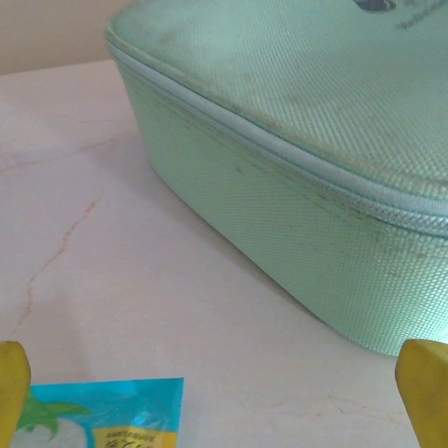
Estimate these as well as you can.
To slide the blue snack packet at 106,414 horizontally in the image until it touches the mint-green zipped pouch at 326,140, which way does the blue snack packet at 106,414 move, left or right? -> right
Which sits closer to the frame's left border: the blue snack packet at 106,414 or the mint-green zipped pouch at 326,140? -> the blue snack packet
With y measured upward from the image's bottom edge, which of the mint-green zipped pouch at 326,140 or the blue snack packet at 106,414 comes first when sorting by y descending? -> the mint-green zipped pouch
